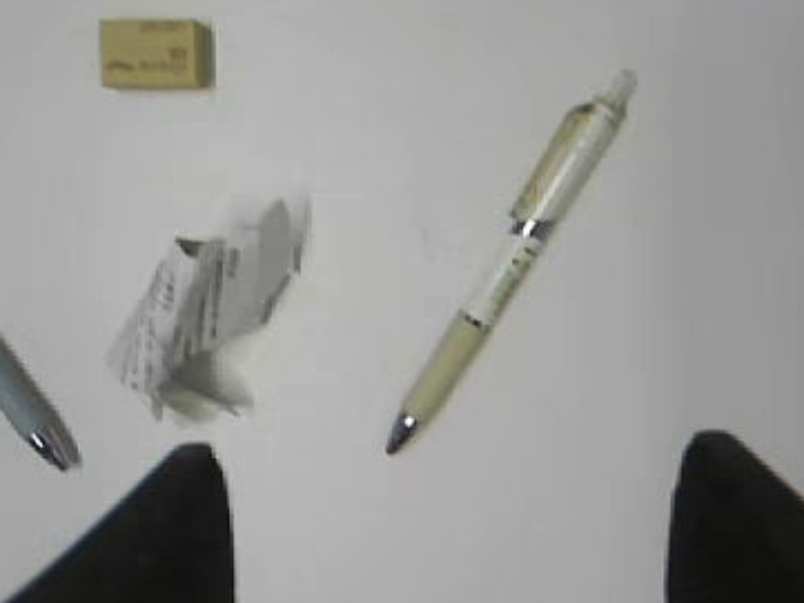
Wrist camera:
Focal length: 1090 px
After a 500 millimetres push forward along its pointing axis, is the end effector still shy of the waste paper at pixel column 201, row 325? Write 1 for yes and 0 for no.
0
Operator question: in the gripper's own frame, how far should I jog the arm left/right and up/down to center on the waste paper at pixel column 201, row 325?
left by 76 millimetres / down by 78 millimetres
